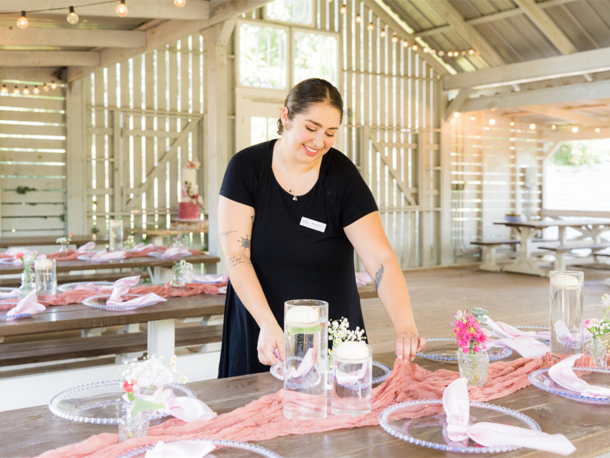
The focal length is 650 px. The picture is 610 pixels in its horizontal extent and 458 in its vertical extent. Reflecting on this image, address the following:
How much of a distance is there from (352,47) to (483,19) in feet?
6.48

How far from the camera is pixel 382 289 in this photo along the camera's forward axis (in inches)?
77.3

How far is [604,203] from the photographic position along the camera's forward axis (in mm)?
13745

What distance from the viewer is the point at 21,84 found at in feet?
25.2

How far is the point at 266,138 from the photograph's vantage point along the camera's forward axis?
907 cm

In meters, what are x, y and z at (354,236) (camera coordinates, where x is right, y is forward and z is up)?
(0.16, 2.12, -0.02)

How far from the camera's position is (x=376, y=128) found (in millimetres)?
10196

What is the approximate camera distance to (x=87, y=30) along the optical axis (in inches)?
250

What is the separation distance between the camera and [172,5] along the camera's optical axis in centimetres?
547

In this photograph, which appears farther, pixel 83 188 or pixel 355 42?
pixel 355 42

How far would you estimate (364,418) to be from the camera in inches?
54.4

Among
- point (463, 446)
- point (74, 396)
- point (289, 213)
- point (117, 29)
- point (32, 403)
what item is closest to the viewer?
point (463, 446)

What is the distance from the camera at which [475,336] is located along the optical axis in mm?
1614

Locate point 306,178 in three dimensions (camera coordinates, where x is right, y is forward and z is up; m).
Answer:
(0.00, 2.13, 0.17)

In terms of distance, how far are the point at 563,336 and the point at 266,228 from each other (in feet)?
3.14

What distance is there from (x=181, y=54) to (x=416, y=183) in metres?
4.39

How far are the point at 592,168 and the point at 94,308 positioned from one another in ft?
60.2

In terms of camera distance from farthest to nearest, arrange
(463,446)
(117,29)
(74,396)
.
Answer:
1. (117,29)
2. (74,396)
3. (463,446)

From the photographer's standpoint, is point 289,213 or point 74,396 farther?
point 289,213

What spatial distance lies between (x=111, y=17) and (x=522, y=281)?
642 centimetres

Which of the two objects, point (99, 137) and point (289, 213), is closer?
point (289, 213)

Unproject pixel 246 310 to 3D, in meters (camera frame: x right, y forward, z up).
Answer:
(-0.19, 2.13, -0.27)

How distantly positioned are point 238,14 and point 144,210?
11.9ft
